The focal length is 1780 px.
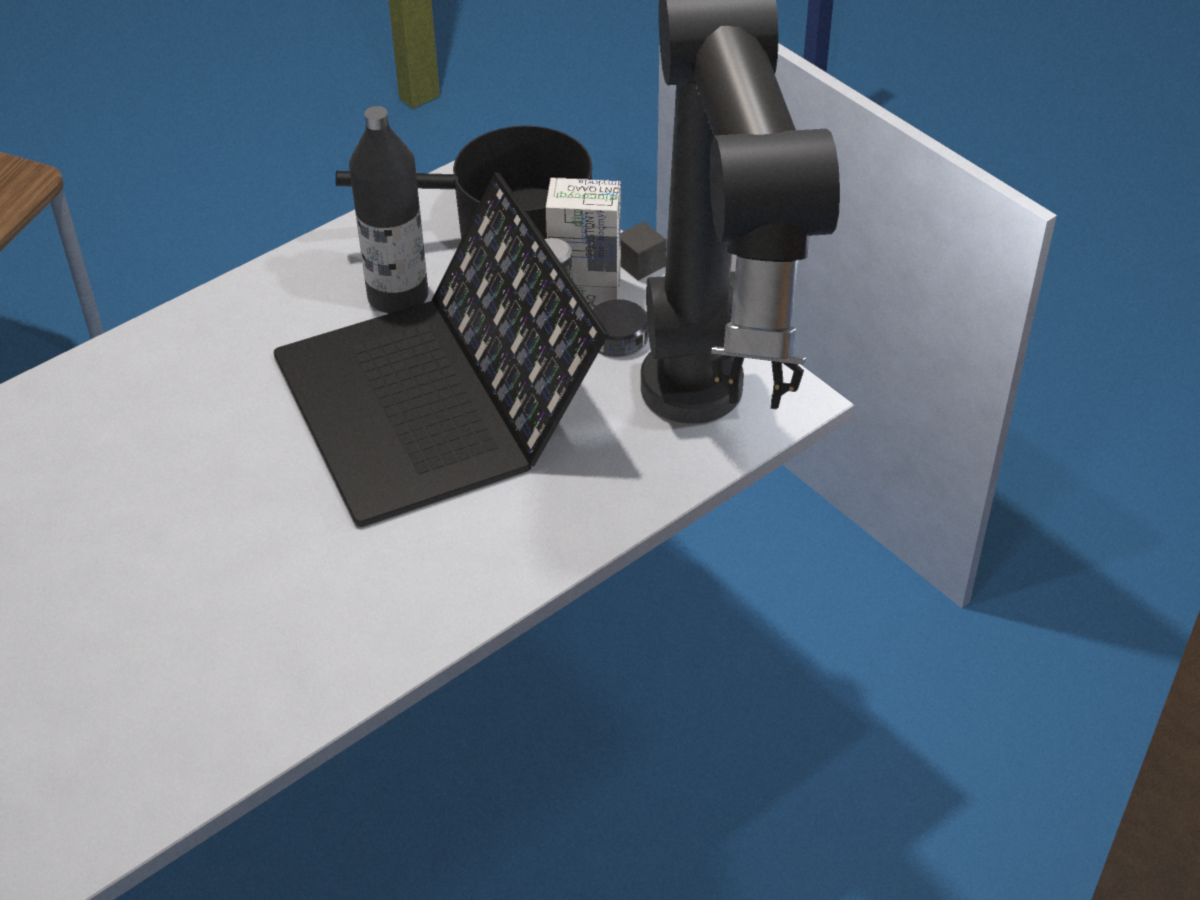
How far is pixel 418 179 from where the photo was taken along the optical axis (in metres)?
2.523

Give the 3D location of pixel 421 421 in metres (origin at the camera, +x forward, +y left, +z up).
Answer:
(2.343, 0.235, 0.038)

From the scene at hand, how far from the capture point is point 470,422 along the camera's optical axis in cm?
234.1

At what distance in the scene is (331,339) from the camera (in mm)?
2455

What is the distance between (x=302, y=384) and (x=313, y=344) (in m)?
0.079

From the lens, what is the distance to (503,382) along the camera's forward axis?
7.704 ft

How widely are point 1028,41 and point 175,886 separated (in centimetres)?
277.3

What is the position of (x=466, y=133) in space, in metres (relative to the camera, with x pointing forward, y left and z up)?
(3.972, 0.298, 0.707)

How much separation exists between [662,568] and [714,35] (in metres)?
1.401

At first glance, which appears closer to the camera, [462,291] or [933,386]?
[462,291]

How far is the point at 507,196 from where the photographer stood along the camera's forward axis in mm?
2375

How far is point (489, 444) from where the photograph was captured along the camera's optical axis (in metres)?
2.312

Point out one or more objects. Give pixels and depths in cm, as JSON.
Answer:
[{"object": "can", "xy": [622, 326], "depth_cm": 243.4}, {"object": "laptop", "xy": [450, 372], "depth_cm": 240.6}]

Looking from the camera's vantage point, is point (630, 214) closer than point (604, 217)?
No

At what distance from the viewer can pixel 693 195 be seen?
2059 mm

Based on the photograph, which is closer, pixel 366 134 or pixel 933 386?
pixel 366 134

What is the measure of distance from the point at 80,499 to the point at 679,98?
929mm

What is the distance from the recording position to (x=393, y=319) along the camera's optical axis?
2.482 metres
